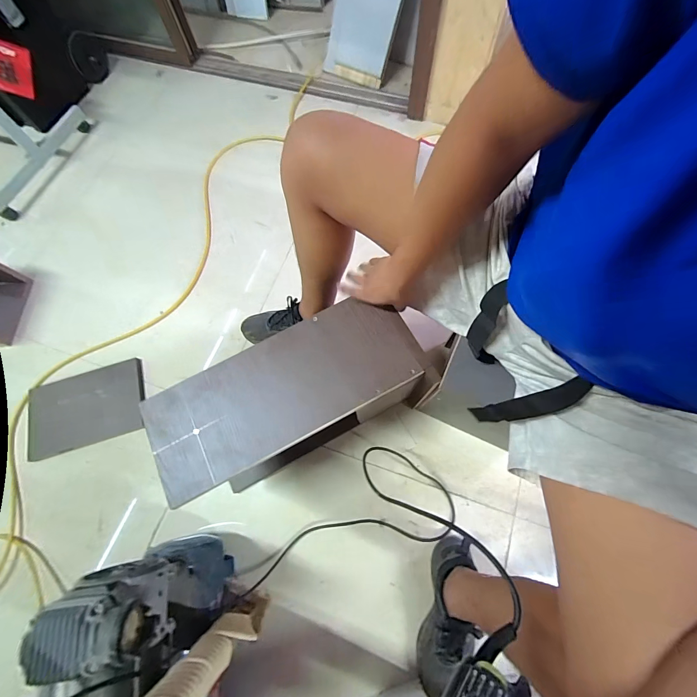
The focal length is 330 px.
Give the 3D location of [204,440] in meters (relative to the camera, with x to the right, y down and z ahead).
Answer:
(-0.252, 0.161, 0.576)

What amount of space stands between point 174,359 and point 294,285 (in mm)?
403

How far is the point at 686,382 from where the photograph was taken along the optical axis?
233 millimetres

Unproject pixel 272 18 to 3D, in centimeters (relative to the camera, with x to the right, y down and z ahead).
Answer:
(-34.2, -149.2, 148.7)

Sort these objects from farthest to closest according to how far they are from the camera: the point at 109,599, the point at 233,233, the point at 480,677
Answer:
the point at 233,233 > the point at 109,599 > the point at 480,677

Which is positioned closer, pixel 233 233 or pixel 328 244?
pixel 328 244

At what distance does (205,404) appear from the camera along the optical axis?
60.2 centimetres

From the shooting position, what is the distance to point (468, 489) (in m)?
0.801

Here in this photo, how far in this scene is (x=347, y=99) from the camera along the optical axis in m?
1.293

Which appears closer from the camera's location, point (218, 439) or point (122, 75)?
point (218, 439)

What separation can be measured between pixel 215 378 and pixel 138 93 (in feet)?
4.816

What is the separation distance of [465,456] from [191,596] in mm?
660

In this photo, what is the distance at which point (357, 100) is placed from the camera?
4.190 ft

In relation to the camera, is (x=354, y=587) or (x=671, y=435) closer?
(x=671, y=435)

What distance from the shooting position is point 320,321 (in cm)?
64.8

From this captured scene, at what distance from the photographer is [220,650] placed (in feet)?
1.822

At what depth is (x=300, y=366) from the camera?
0.622 meters

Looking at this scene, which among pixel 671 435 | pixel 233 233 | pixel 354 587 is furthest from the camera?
pixel 233 233

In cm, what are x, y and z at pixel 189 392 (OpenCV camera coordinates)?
(-29.4, 8.2, 60.7)

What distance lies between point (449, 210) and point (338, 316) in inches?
13.12

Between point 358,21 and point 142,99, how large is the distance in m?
0.913

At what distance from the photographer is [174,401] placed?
23.77 inches

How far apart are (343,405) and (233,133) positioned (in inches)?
50.54
